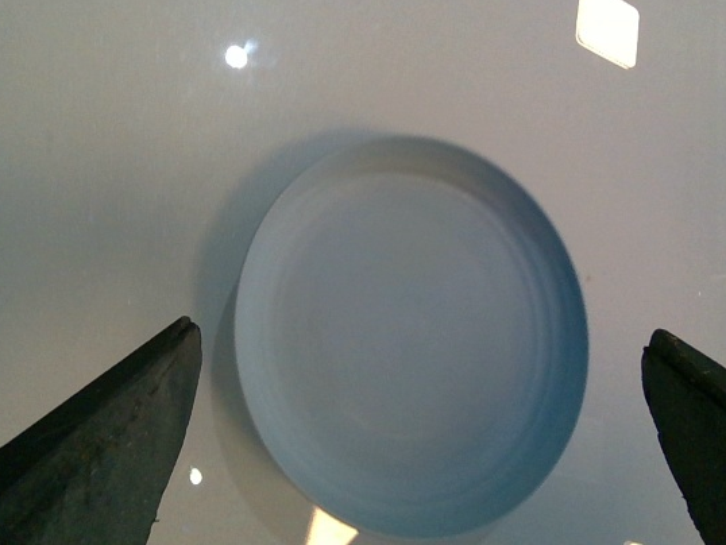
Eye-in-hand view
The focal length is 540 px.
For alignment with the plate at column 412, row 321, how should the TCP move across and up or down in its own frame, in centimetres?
Shift 1.4 cm to the right and 12.1 cm down.
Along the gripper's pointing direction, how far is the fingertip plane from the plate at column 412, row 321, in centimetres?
Estimated 15.2 cm.
